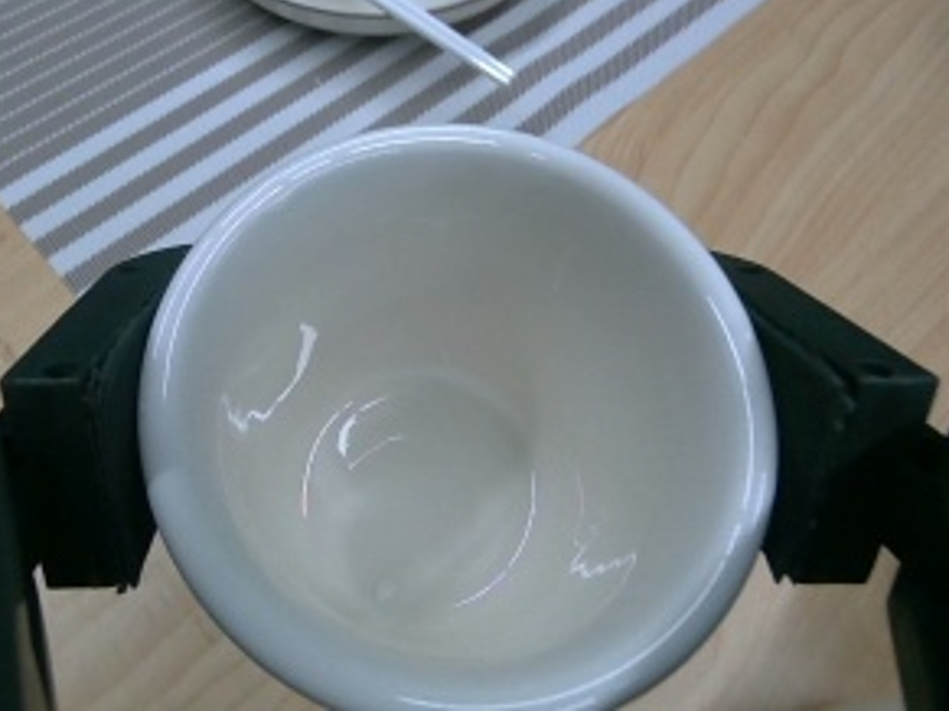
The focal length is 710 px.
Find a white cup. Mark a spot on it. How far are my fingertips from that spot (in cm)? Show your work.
Where the fingertips would meet: at (419, 289), depth ≈ 10.8 cm
White cup: at (458, 432), depth ≈ 11.2 cm
Ahead = object depth − fingertip depth = 11.2 − 10.8 = 0.4 cm
Right of the fingertips ≈ 0.6 cm
Down from the fingertips ≈ 2.2 cm
Total distance = √(ahead² + right² + down²) = √(0.4² + 0.6² + 2.2²) = 2.3 cm
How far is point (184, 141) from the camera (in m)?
0.313
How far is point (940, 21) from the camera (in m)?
0.360
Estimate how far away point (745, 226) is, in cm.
29.0
